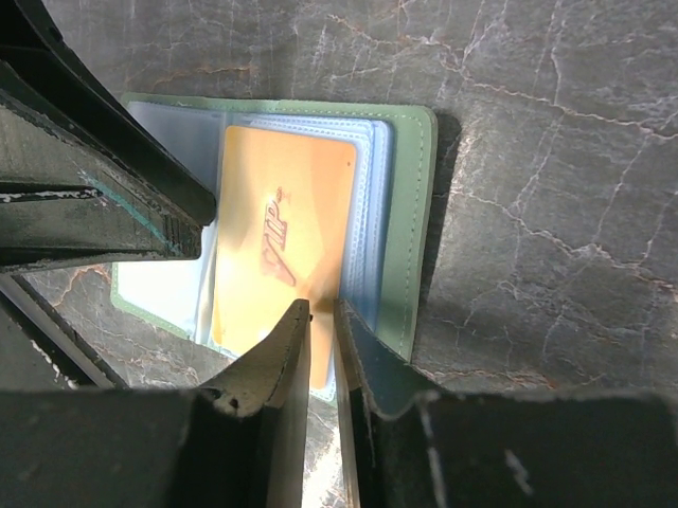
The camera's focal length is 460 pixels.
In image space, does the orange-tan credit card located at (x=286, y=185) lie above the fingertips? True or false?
True.

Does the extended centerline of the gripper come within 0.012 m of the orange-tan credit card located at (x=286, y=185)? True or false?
False

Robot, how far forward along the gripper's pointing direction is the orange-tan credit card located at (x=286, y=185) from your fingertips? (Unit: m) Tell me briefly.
Looks like 0.04 m.

